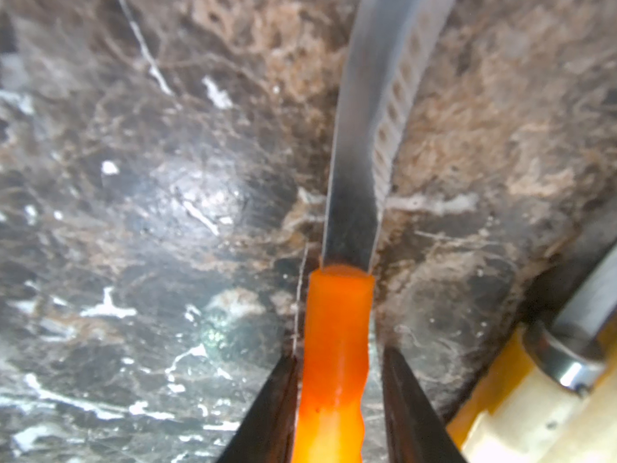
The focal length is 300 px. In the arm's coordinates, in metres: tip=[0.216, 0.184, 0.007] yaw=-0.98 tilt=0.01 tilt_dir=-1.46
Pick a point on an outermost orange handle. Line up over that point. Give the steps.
Outermost orange handle: pixel (327, 413)
Spot straight below the gripper: (341, 370)
Offset right in the image ≈ -0.004 m
Offset up in the image ≈ 0.011 m (as if seen from straight overhead; perspective puts the point's pixel below the landing spot)
Image right, in the arm's axes = (cos(yaw), sin(yaw)) = (cos(-0.98), sin(-0.98)) = (0.557, -0.830)
Image up, in the arm's axes = (-sin(yaw), cos(yaw)) = (0.830, 0.557)
Move = offset right × image right + offset up × image up = -0.004 × (0.557, -0.830) + 0.011 × (0.830, 0.557) = (0.007, 0.009) m
Target = tip + move = (0.216, 0.184) + (0.007, 0.009) = (0.223, 0.193) m
Length of the move = √(0.007² + 0.009²) = 0.011 m
Lined up before moving (within 0.02 m)? 0.011 < 0.02, so yes
